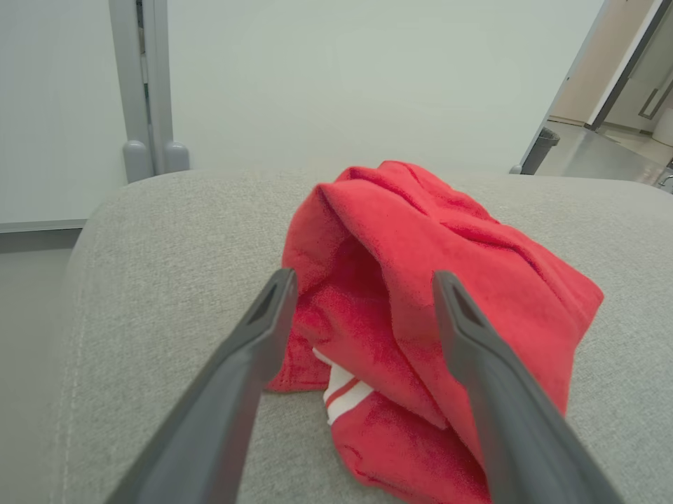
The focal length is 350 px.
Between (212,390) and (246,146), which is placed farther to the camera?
(246,146)

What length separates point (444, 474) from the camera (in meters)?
0.129

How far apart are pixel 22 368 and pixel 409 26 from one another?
0.870m

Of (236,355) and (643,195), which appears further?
(643,195)

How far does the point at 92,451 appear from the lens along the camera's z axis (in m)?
0.158

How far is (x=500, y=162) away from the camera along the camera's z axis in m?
0.997

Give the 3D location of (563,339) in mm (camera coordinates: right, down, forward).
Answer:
(87, 33, 126)

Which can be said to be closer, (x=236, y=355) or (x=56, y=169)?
(x=236, y=355)

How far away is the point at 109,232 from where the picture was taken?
11.00 inches

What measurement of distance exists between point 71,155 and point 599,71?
3.945m

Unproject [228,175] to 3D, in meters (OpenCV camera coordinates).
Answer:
(-0.108, -0.077, 0.351)

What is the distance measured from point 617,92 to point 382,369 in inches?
167.19

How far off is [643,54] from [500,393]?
4.309 metres

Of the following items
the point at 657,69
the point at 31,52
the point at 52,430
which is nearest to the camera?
the point at 52,430

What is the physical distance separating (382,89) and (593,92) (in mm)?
3480

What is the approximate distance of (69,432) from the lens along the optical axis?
168mm

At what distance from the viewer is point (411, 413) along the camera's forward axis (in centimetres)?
14.1

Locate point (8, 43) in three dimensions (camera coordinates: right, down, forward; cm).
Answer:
(-46.4, -29.5, 47.5)

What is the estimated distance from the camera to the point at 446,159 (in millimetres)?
912

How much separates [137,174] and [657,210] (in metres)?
0.921

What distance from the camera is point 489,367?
0.072 m

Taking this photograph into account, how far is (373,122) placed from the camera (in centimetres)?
76.4

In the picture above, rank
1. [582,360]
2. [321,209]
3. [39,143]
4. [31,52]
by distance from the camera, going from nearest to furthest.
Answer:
[321,209] < [582,360] < [31,52] < [39,143]
